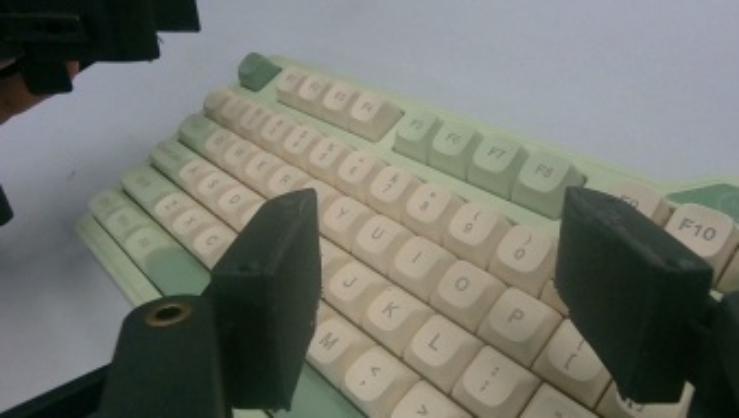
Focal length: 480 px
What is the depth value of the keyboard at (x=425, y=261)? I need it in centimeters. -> 15 cm from the camera.
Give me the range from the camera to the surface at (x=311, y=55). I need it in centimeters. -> Its depth is about 33 cm.
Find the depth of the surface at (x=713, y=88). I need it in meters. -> The depth is 0.20 m.
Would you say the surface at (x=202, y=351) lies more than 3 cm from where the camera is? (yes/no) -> yes
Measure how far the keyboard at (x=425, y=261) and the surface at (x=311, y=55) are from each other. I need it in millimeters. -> Roughly 223 mm in a straight line.
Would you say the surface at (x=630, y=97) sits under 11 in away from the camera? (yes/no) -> yes
